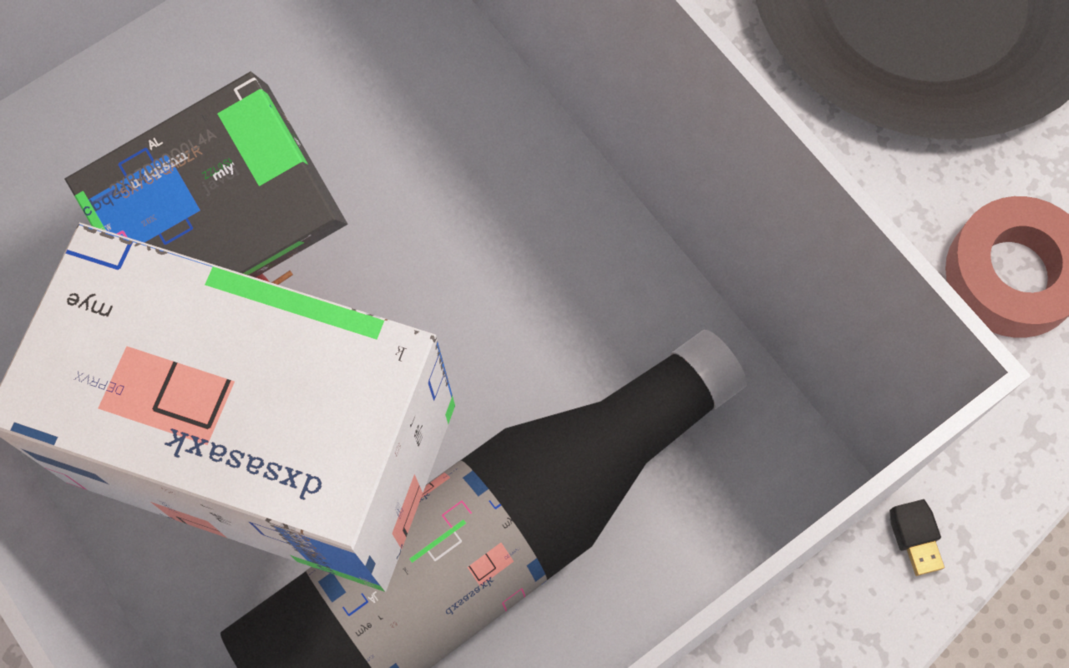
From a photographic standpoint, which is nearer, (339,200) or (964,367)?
(964,367)

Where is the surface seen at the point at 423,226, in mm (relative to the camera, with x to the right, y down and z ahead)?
(-51, -49, 639)

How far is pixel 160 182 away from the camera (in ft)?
1.68

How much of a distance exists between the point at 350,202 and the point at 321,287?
4.4 centimetres

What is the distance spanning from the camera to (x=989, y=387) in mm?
460

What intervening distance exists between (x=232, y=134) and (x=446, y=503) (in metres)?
0.16

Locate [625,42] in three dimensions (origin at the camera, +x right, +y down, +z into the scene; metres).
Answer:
(0.036, -0.115, 0.548)

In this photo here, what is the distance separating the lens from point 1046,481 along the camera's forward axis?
0.61m

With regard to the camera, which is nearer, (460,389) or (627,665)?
(627,665)

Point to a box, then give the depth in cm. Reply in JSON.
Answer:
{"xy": [215, 184], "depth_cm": 51.2}

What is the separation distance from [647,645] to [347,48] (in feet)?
1.03

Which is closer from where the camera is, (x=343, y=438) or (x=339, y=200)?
(x=343, y=438)

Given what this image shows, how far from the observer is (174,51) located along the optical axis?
0.67m

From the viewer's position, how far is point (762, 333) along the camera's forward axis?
2.007 ft

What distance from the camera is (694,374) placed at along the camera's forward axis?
0.57 m

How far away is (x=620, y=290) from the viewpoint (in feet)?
2.07

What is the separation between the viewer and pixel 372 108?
0.66 m

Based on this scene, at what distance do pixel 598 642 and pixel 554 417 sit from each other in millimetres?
97

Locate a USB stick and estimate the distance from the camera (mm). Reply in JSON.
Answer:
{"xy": [918, 535], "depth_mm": 588}
